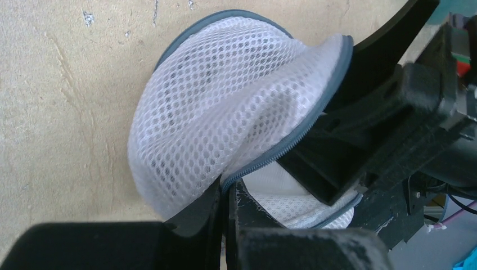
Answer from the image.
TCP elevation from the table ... 5.5 centimeters
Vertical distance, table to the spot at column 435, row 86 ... 14.1 centimeters
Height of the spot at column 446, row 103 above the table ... 14.6 centimeters
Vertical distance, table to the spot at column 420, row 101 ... 14.0 centimeters
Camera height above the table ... 18.4 centimeters
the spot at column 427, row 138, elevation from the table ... 13.8 centimeters
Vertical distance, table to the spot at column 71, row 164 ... 0.0 centimeters
